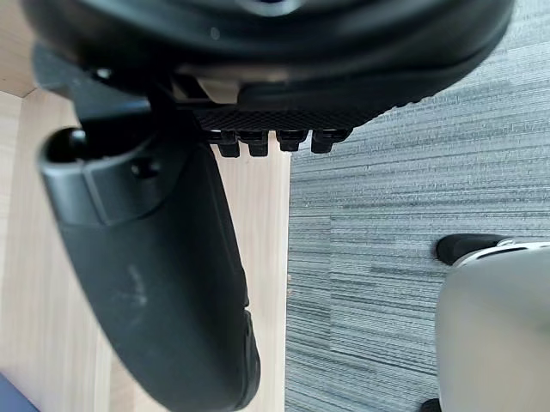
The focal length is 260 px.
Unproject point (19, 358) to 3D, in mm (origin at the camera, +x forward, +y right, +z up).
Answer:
(330, -340, -196)

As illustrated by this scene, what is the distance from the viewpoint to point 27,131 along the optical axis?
0.38 m

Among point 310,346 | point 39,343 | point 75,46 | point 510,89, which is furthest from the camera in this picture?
point 310,346

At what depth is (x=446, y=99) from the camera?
21.09 inches

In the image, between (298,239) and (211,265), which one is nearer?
(211,265)

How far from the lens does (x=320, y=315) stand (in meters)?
0.63

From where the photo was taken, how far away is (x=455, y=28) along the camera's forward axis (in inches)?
1.78

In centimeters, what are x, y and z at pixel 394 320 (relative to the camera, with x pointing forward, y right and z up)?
(55.2, 24.5, -23.8)

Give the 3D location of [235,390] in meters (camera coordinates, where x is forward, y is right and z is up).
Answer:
(0.075, -0.013, -0.053)

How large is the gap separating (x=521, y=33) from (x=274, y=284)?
728mm

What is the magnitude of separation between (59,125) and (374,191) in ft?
1.86

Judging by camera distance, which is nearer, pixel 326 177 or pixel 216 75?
pixel 216 75

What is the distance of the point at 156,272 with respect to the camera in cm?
5.3

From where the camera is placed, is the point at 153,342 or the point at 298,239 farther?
the point at 298,239

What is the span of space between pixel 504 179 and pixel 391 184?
19.5cm

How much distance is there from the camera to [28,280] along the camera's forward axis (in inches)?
13.07

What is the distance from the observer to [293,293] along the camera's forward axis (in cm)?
67.4

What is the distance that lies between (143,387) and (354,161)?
0.62m

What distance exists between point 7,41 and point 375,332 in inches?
31.30

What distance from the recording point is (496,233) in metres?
0.48

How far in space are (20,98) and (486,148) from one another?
827mm

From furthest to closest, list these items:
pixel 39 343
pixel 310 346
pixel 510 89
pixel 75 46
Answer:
pixel 310 346 > pixel 510 89 > pixel 39 343 > pixel 75 46

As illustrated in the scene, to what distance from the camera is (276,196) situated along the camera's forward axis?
66.1 cm
